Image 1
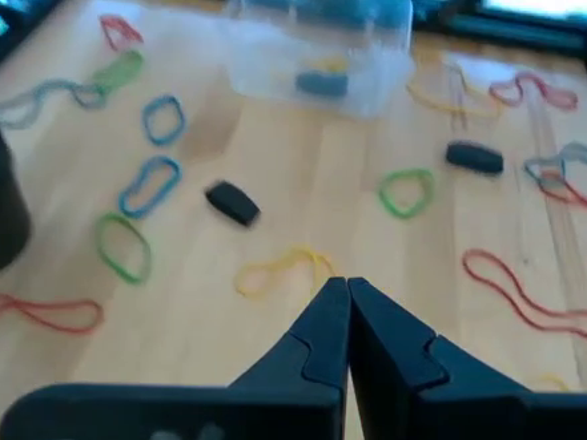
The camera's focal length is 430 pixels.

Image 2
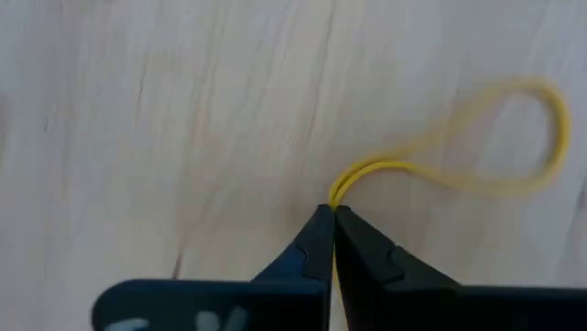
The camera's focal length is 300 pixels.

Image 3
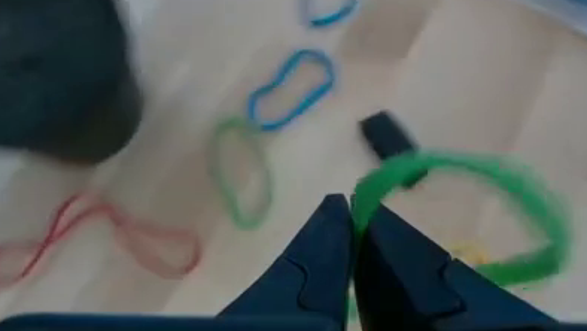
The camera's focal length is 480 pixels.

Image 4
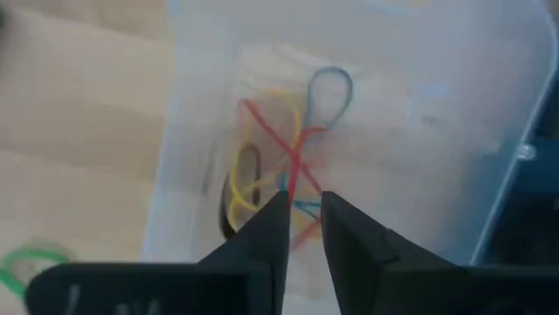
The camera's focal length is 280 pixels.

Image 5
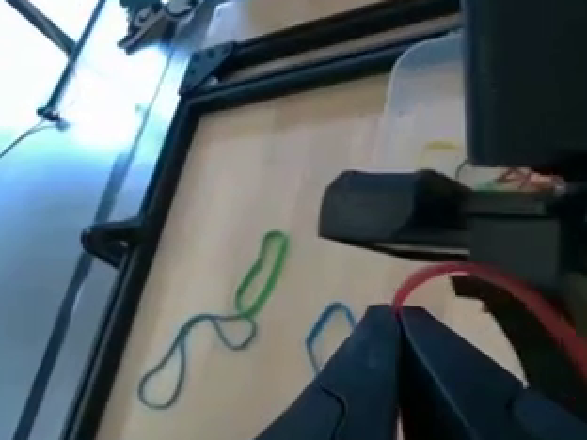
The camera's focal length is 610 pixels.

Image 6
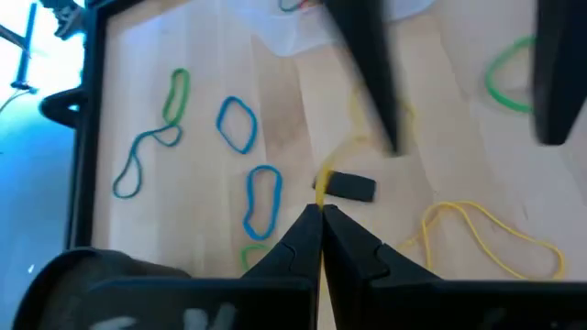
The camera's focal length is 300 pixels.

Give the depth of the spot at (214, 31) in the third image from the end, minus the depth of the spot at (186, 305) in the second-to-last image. -35cm
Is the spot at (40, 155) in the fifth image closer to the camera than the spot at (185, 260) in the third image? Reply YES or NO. NO
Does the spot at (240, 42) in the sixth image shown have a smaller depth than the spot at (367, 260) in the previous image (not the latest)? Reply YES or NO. YES
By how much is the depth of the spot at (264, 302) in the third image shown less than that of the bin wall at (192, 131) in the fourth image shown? 13cm
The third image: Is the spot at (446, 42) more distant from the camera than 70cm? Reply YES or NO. NO
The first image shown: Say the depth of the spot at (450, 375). 6cm
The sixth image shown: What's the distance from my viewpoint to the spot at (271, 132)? 30cm
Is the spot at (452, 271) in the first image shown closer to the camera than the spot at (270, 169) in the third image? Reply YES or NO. NO
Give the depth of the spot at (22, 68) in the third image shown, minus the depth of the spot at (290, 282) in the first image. -10cm
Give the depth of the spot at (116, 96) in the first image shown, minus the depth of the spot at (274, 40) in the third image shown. 12cm
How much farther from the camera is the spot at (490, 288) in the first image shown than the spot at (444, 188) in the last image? 14cm
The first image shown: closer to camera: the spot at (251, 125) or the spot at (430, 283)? the spot at (430, 283)
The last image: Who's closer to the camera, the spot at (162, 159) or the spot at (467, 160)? the spot at (467, 160)
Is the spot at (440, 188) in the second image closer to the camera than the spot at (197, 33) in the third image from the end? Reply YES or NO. YES
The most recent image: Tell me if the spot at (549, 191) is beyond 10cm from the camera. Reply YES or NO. YES
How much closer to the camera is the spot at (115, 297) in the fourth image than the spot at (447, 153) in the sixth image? 20cm
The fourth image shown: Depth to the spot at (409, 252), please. 6cm
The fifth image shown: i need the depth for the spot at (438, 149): 47cm
